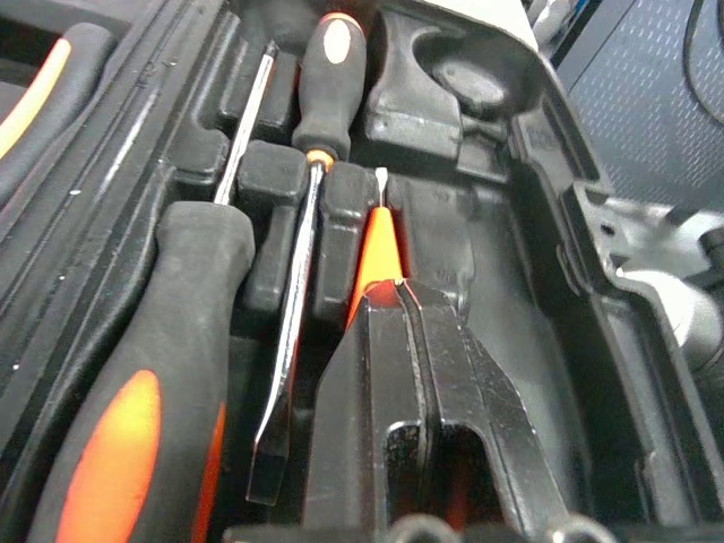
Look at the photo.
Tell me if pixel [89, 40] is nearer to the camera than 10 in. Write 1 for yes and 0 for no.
1
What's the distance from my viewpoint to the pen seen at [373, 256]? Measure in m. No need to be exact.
0.12
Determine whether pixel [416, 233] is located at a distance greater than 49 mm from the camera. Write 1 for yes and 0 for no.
1
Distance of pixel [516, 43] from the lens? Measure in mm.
202
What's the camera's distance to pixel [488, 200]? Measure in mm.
166
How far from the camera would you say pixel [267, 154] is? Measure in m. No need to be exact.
0.12
